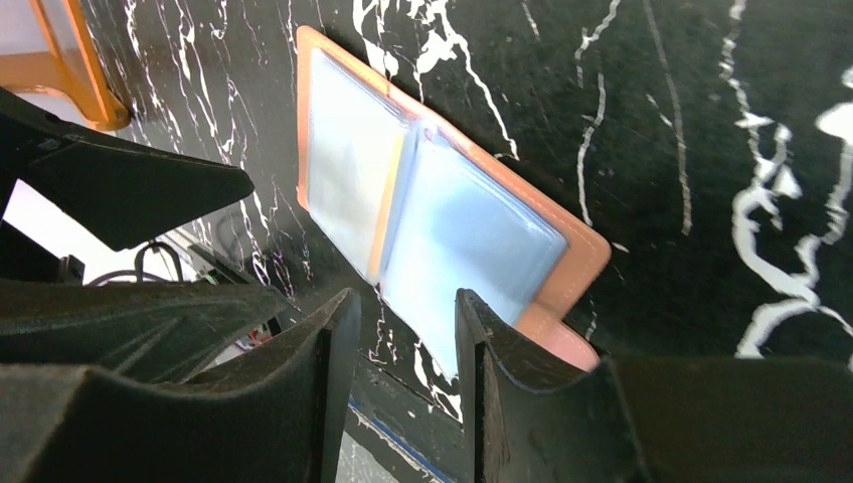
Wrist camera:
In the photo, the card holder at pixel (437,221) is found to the right of the gripper.
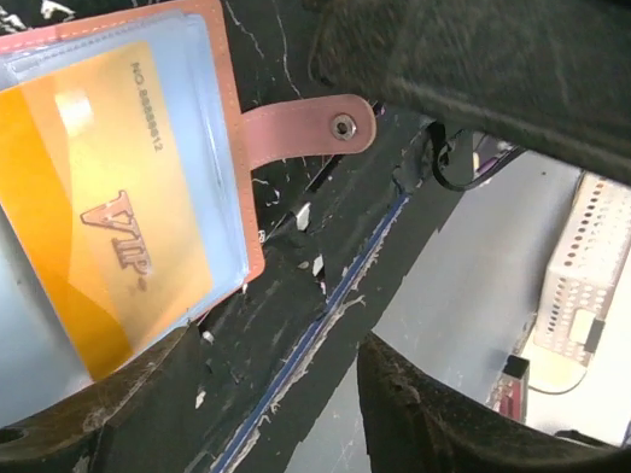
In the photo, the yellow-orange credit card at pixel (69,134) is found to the left of the gripper.
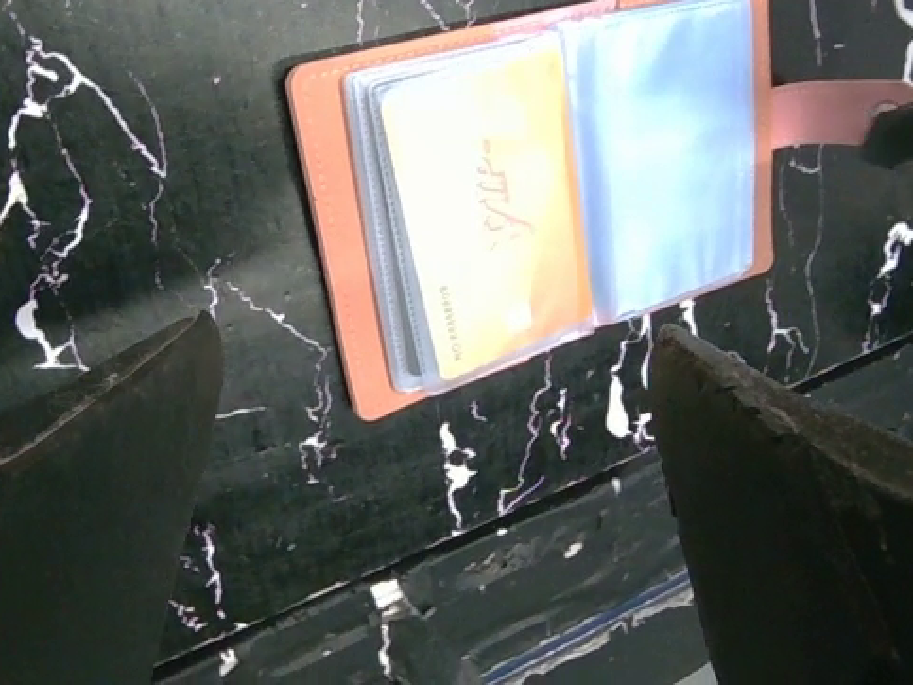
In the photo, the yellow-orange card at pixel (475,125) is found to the right of the gripper.
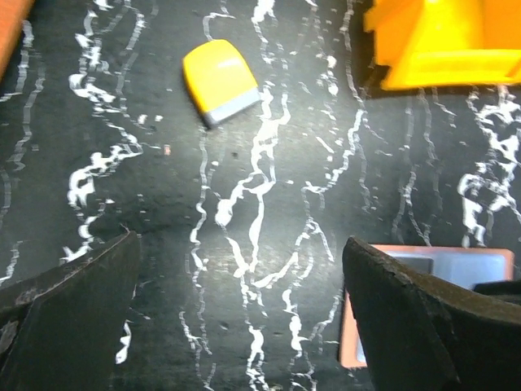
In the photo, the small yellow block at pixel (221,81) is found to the left of the gripper.
